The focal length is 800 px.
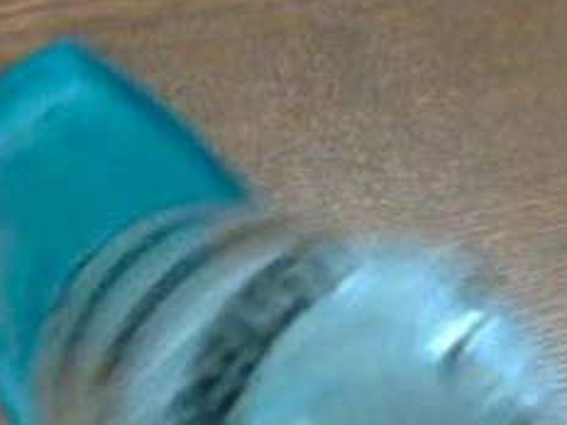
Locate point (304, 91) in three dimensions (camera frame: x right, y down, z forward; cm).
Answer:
(0.5, -3.5, 23.7)

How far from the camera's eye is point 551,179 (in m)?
0.268

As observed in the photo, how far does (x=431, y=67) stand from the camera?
0.251 meters

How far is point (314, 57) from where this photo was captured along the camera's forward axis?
23.7 centimetres

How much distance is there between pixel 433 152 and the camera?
0.253m

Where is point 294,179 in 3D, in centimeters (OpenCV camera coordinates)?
(0.2, -1.0, 23.7)

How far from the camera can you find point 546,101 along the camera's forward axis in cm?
26.6

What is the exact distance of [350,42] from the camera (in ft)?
0.792

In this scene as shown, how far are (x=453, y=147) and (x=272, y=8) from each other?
0.229ft

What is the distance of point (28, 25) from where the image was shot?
0.206 meters

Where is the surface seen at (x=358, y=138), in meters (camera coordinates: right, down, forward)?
(0.021, -0.022, 0.243)

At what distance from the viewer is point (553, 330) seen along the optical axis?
0.270 m

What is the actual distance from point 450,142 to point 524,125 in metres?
0.025

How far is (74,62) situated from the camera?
8.23 inches

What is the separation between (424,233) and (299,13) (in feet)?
0.248

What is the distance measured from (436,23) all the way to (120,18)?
3.80 inches

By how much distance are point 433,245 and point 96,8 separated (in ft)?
0.402

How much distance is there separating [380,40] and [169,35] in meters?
0.064
